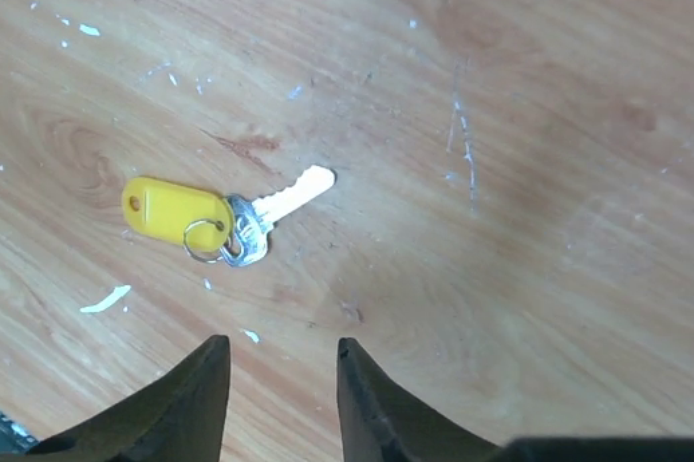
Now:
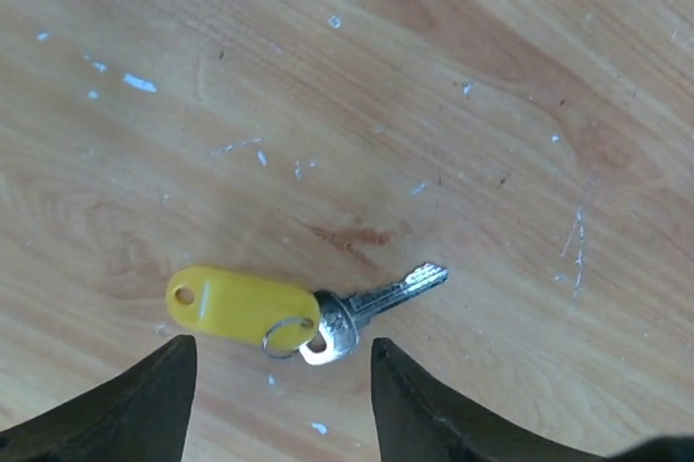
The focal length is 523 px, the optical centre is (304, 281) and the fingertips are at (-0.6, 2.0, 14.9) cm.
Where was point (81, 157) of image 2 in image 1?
[63, 94]
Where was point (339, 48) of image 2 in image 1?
out of view
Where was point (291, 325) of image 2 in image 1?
[208, 227]
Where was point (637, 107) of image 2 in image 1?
out of view
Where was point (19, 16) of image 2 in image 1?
out of view
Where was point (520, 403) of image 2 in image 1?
[437, 324]
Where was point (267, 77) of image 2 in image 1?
[166, 9]
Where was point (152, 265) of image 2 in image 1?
[113, 179]
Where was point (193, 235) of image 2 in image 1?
[137, 151]
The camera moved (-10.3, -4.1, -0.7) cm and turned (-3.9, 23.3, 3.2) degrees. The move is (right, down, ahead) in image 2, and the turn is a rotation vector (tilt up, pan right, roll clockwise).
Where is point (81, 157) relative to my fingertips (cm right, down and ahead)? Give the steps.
Same point in image 1: (63, 94)
Lens distortion: small
Without the rotation = (63, 94) rotated by (3.9, -23.3, -3.2) degrees = (-313, 0)
Parallax in x = -313 − 81 = -394 px
Pixels from centre = -313 − 304 = -617 px
Depth = (focal length × move right − pixels from centre × move ahead) ÷ parallax = (523 × (-10.3) − (-617) × (-0.7)) ÷ (-394) = (-5386.9 − 431.9) ÷ (-394) = -5818.8 ÷ (-394) = 14.8 cm
Right of the camera = (x − centre x) × depth ÷ focal length = (81 − 304) × 14.8 ÷ 523 = -6.3 cm
Down from the camera = (y − centre y) × depth ÷ focal length = (157 − 281) × 14.8 ÷ 523 = -3.5 cm
From the fingertips = (right, down, depth) − fingertips = (-6.3, -3.5, 14.8) − (-0.6, 2.0, 14.9) = (-5.7, -5.5, -0.1) cm
If I closed now, would that point be between the fingertips? no
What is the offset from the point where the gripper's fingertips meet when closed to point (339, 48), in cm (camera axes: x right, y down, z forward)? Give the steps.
Same point in image 1: out of view, so can't triangulate
Depth ≈ 13.7 cm
Right of the camera = (x − centre x) × depth ÷ focal length = (339 − 304) × 13.7 ÷ 523 = 0.9 cm
Down from the camera = (y − centre y) × depth ÷ focal length = (48 − 281) × 13.7 ÷ 523 = -6.1 cm
From the fingertips = (right, down, depth) − fingertips = (0.9, -6.1, 13.7) − (-0.6, 2.0, 14.9) = (1.5, -8.1, -1.2) cm
If I closed now, would that point be between the fingertips? no
